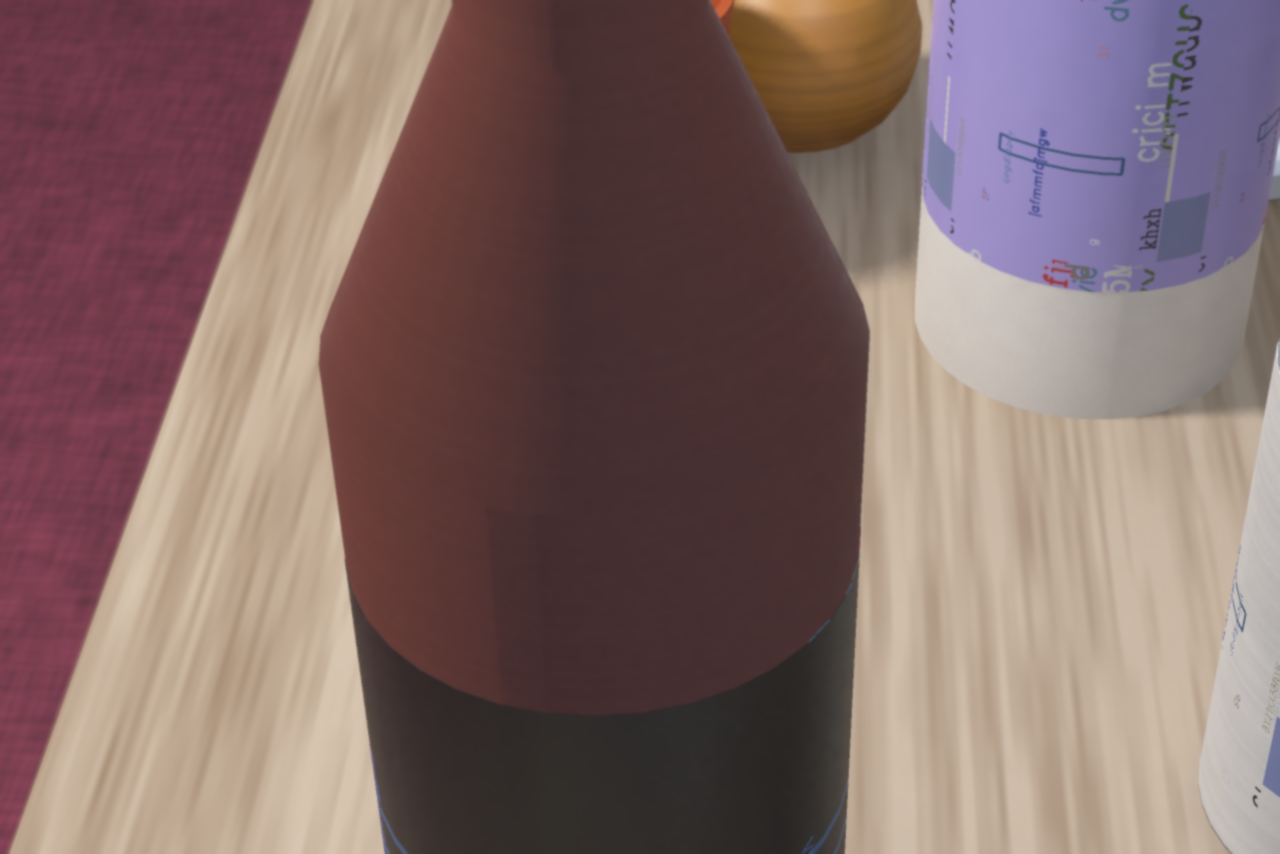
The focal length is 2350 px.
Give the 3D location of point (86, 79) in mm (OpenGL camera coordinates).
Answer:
(-462, 290, -1964)

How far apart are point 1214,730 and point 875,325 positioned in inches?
7.30

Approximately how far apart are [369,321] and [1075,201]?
0.968ft

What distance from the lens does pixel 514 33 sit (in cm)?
28.0

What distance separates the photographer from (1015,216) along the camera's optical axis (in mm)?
573

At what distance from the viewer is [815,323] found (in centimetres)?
30.6

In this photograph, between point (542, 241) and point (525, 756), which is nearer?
point (542, 241)

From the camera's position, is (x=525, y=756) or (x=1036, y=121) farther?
(x=1036, y=121)

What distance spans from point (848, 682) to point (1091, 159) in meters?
0.239

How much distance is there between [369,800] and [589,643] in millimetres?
211

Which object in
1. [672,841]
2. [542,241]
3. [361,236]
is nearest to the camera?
[542,241]

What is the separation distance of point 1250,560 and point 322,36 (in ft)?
1.352

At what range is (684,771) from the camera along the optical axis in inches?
12.90

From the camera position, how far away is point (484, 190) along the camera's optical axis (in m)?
0.288

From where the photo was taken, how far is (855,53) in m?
0.661

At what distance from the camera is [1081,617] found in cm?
54.6

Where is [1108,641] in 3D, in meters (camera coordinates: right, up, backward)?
(0.107, -0.049, -0.540)

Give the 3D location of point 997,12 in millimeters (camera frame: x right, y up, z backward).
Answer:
(83, 96, -545)

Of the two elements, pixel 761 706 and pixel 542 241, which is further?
pixel 761 706

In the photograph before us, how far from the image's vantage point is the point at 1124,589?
21.78 inches

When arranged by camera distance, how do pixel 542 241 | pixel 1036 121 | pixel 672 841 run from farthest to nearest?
pixel 1036 121, pixel 672 841, pixel 542 241

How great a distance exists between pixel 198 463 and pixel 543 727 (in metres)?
0.295

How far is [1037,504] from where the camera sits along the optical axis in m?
0.577
